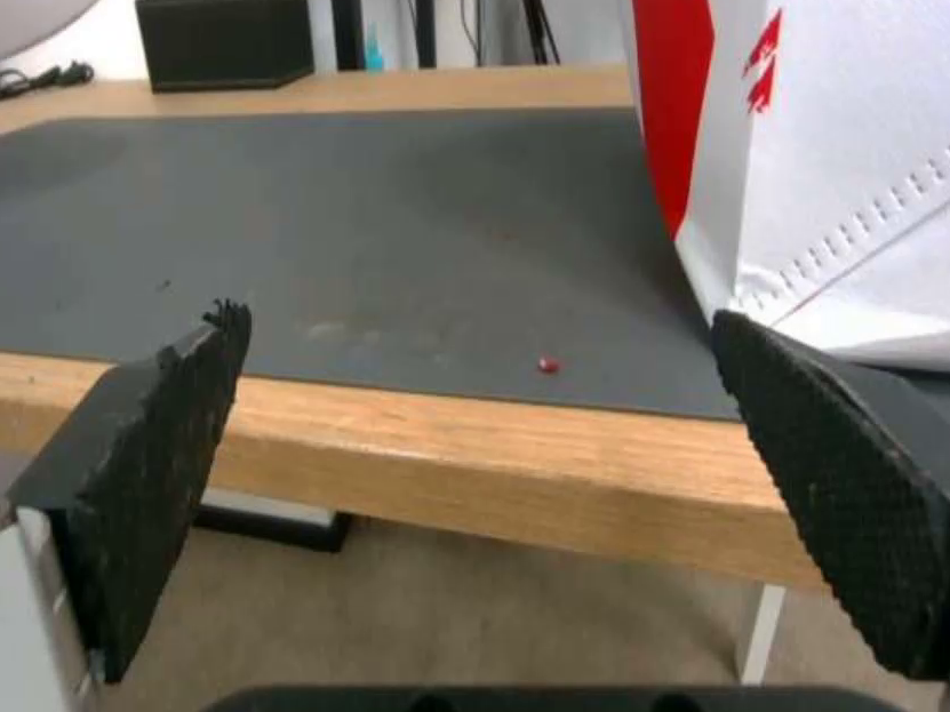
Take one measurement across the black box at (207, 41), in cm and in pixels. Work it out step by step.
Actual size ≈ 23.0 cm
Endpoints: (144, 47), (310, 33)
Size in pixels = sqrt((310 - 144)^2 + (47 - 33)^2) = 167 px
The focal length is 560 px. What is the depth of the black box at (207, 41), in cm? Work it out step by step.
Distance = focal length * actual size / size in pixels = 560 * 23.0 / 167 = 77.1 cm
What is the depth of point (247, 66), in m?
0.758
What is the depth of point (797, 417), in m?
0.099
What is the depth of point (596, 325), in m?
0.265
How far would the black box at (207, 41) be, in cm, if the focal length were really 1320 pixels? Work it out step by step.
Distance = focal length * actual size / size in pixels = 1320 * 23.0 / 167 = 181.8 cm
